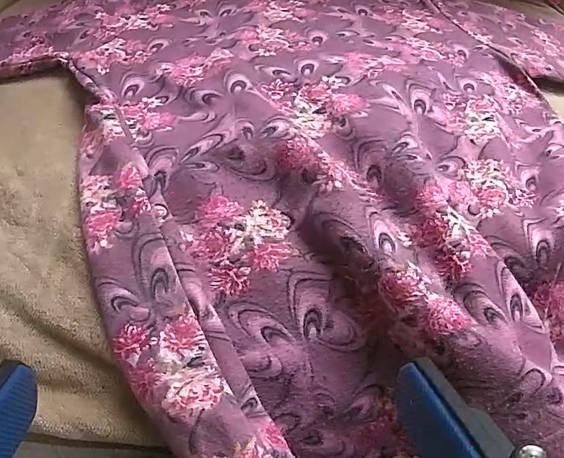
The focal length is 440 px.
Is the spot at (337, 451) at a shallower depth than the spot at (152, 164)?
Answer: Yes.
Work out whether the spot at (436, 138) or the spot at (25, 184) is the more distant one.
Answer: The spot at (436, 138).
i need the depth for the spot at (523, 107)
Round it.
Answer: About 32 centimetres.
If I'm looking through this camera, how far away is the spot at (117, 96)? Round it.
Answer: About 29 centimetres.
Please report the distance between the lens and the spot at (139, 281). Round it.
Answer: About 20 centimetres.
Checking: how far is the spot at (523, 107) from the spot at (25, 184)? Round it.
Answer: About 37 centimetres.
